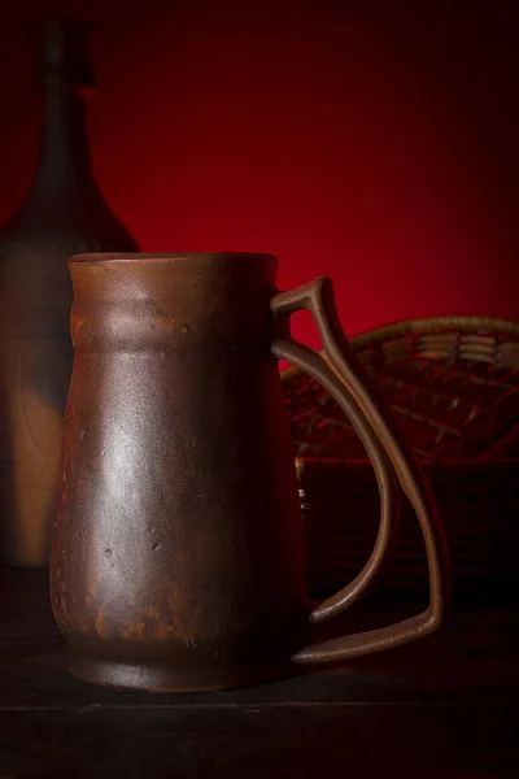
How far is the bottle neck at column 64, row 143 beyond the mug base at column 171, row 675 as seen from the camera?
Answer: It's 243mm farther away.
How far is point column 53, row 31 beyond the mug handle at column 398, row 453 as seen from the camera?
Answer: It's 241mm farther away.
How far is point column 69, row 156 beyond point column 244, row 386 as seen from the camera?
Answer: It's 235mm farther away.
